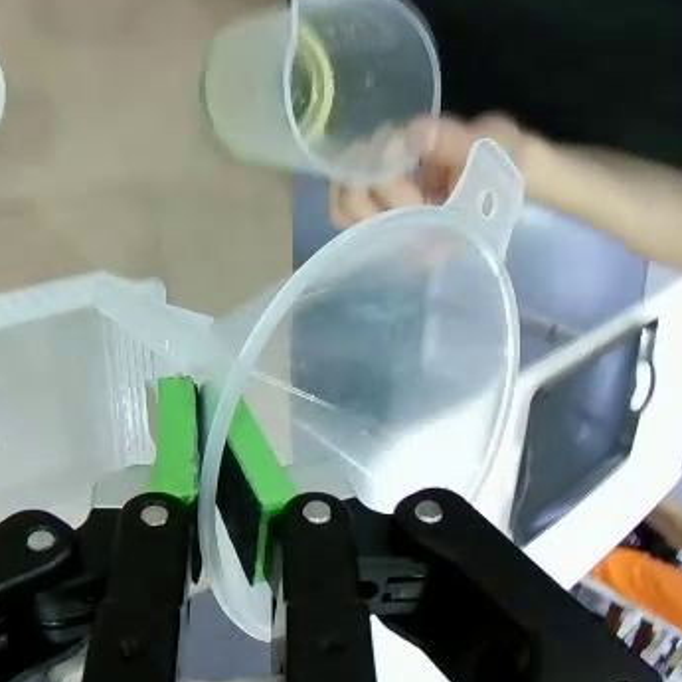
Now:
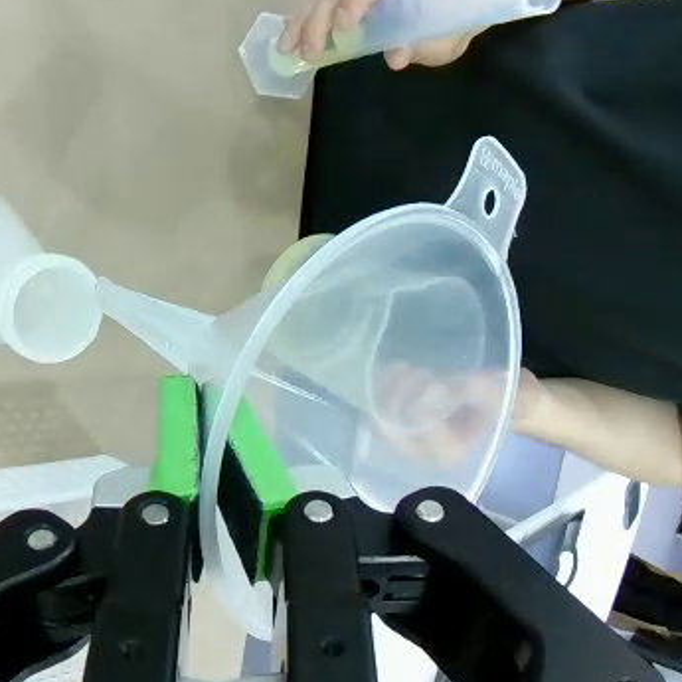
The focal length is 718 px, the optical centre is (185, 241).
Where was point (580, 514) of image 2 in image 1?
[653, 323]
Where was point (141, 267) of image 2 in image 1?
[109, 69]
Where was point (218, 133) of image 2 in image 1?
out of view
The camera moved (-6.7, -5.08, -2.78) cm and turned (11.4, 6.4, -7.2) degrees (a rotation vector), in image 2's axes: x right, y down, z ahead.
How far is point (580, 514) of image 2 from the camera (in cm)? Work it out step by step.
In image 1: (653, 323)
Lens distortion: too large to triangulate
Estimated depth: about 112.3 cm
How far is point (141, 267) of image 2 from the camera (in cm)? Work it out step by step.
In image 1: (109, 69)
Lens distortion: small
Without the rotation = (109, 69) rotated by (-11.4, -6.4, 7.2) degrees = (43, 200)
Parallax in x = 43 - 141 = -98 px
Pixels from centre = 43 - 185 = -142 px
Depth = (focal length * move right - pixels from centre * move ahead) / parallax = (718 * (-6.7) - (-142) * (-2.78)) / (-98) = (-4810.6 - 394.76) / (-98) = -5205.36 / (-98) = 53.1 cm
